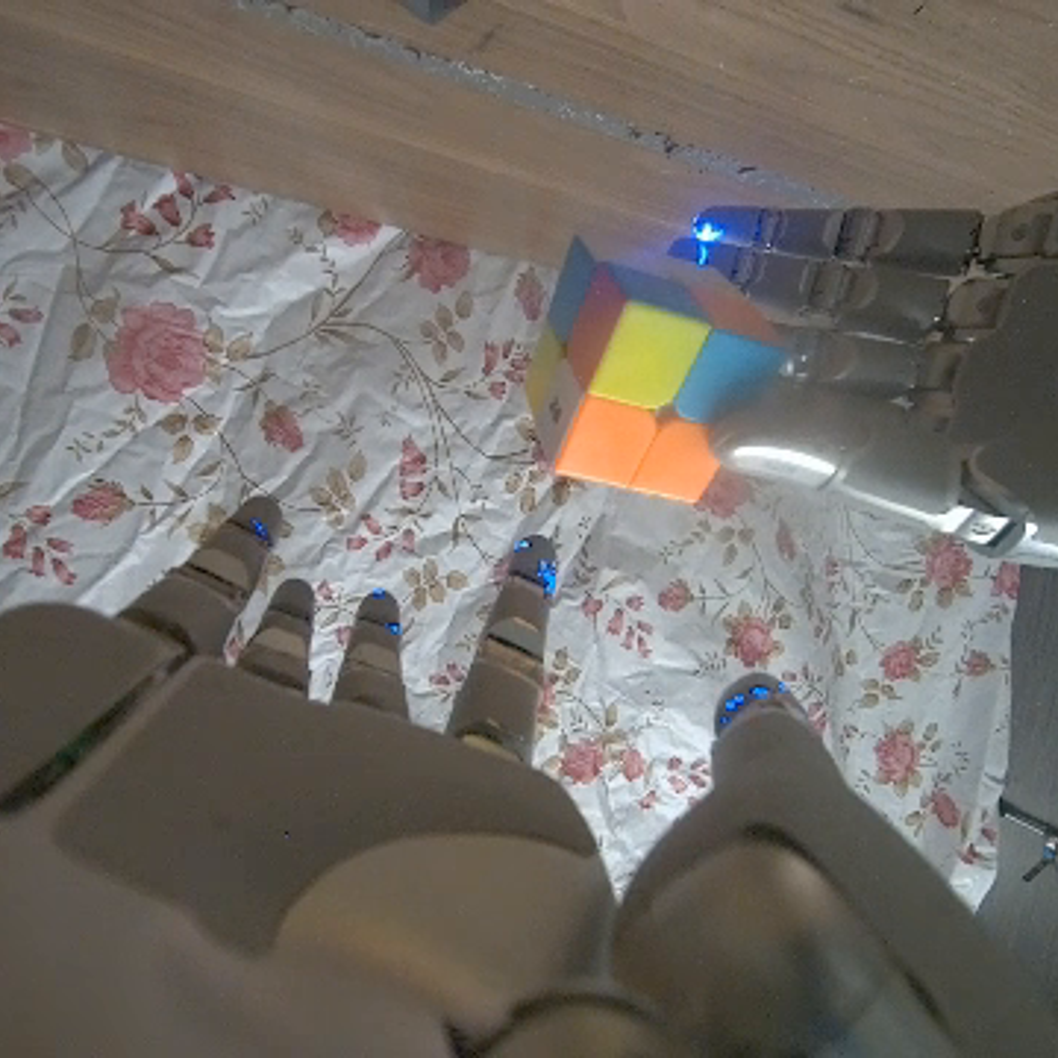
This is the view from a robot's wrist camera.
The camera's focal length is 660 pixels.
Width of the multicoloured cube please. 57 millimeters.
